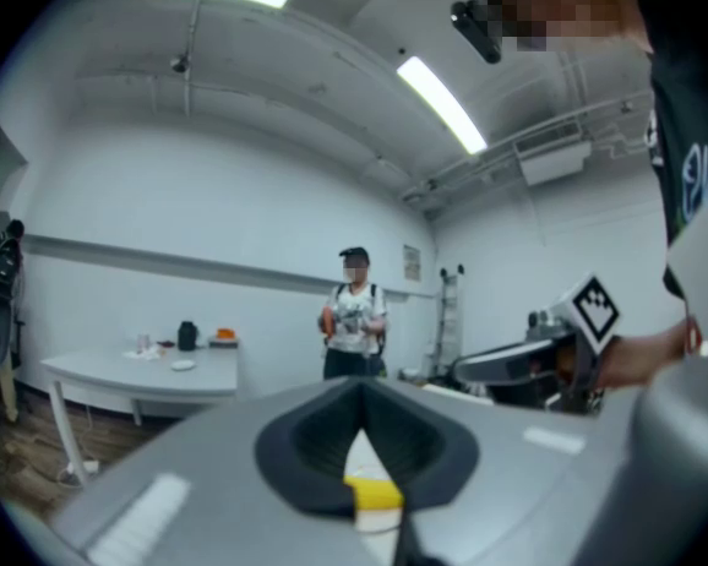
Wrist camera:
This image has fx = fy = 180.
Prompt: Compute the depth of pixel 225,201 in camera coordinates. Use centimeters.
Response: About 146 cm from the camera.

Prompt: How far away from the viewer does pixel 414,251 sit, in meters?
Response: It's 2.97 m away.

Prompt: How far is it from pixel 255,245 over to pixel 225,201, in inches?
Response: ~20 in

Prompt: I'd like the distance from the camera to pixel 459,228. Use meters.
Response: It's 2.94 m away.

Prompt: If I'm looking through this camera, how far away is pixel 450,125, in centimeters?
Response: The depth is 135 cm.

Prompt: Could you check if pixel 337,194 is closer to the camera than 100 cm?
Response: no

